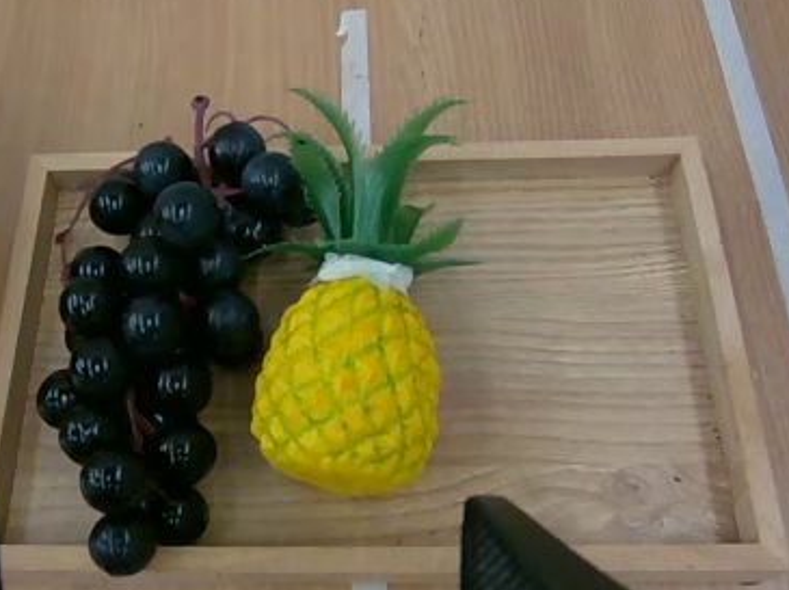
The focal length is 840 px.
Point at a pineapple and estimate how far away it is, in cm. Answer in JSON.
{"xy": [344, 420], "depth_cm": 23.7}
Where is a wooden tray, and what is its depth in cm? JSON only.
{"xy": [599, 394], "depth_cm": 29.5}
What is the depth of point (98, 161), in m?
0.331
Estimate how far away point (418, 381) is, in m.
0.250
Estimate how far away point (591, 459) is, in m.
0.285
